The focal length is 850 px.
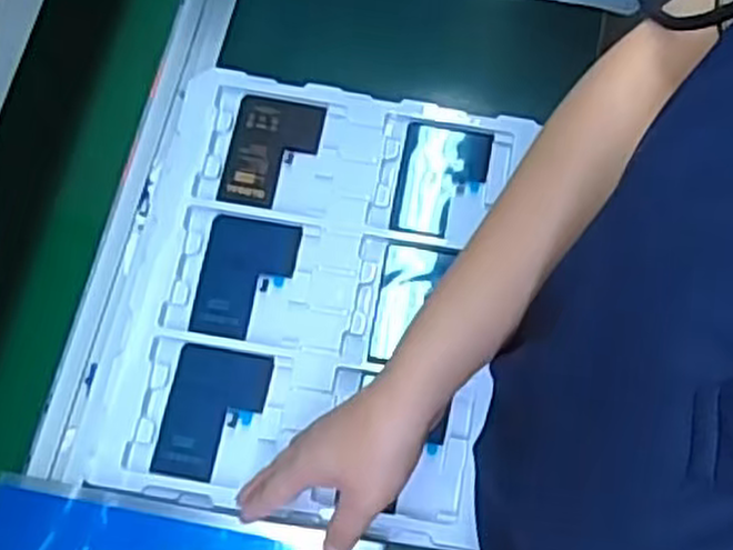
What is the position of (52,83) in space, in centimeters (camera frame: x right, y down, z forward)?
(-28.8, -17.6, 80.6)

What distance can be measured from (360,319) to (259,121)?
0.174 meters

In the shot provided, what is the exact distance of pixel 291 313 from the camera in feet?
2.004

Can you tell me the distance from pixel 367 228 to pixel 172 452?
20.8cm

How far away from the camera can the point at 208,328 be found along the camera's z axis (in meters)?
0.607

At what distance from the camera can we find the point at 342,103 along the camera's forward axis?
65.3cm

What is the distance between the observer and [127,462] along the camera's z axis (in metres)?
0.580

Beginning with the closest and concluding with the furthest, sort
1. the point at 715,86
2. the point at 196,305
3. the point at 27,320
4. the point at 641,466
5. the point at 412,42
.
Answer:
the point at 641,466
the point at 715,86
the point at 196,305
the point at 412,42
the point at 27,320

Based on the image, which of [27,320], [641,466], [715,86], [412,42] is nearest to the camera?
[641,466]

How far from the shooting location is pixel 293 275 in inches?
24.49

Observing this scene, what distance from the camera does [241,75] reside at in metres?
0.656

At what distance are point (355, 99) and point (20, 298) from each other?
421mm

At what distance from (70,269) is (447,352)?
1.839 ft

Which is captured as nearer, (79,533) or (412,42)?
(79,533)

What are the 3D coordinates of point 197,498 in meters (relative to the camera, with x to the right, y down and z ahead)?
(-0.112, 0.149, 0.572)

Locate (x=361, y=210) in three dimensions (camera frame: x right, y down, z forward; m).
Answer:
(-0.003, -0.048, 0.630)

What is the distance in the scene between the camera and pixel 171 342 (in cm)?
60.5

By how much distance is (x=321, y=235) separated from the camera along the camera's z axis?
627 millimetres

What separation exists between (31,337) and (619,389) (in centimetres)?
73.3

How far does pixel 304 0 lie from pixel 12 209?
34.8cm

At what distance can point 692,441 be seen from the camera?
22.5 centimetres

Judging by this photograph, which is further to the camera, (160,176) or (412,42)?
(412,42)

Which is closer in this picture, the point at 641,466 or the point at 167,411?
the point at 641,466
